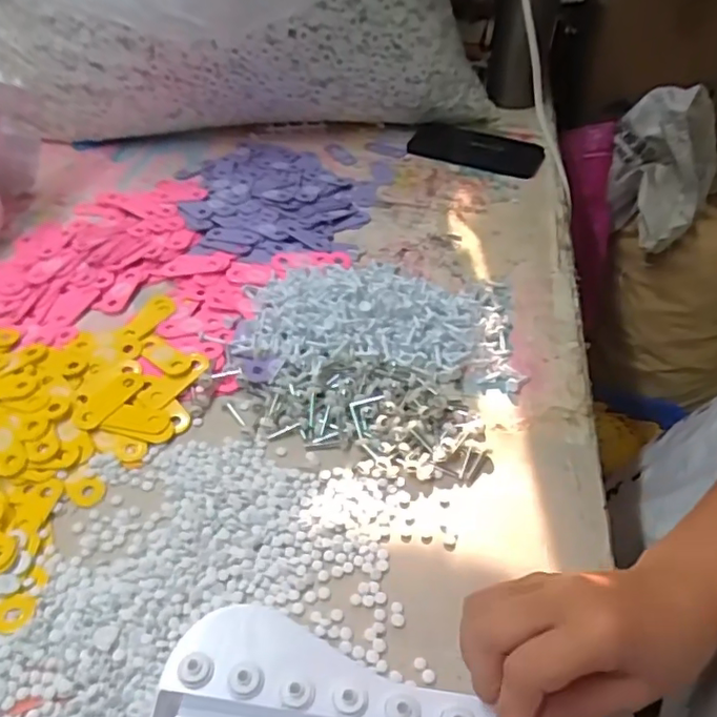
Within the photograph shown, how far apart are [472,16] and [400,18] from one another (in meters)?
0.430

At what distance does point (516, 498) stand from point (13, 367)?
1.349 ft

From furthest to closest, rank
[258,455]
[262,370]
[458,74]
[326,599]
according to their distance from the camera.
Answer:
[458,74]
[262,370]
[258,455]
[326,599]

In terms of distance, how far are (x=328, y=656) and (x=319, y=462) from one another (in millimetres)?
150

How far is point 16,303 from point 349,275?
12.22 inches

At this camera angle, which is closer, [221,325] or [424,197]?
[221,325]

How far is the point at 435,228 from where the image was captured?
66.9cm

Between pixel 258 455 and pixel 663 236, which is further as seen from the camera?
pixel 663 236

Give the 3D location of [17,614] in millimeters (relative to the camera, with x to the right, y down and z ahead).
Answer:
(-207, 155, 348)

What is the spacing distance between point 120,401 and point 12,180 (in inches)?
14.30

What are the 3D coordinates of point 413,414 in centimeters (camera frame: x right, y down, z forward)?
(4.1, 4.4, 45.8)

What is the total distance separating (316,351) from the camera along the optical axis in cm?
49.0

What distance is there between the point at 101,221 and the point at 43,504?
36.5cm

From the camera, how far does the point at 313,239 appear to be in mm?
630

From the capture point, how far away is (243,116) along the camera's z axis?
2.539 feet

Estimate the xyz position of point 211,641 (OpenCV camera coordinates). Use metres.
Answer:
(-0.080, 0.155, 0.317)

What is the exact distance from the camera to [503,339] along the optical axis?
53.6 cm

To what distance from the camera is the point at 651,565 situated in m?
0.343

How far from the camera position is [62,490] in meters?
0.415

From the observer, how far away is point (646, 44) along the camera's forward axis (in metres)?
1.111

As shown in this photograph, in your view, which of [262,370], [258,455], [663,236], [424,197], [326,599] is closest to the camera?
[326,599]

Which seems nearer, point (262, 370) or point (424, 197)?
point (262, 370)

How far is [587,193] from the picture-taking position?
43.94 inches
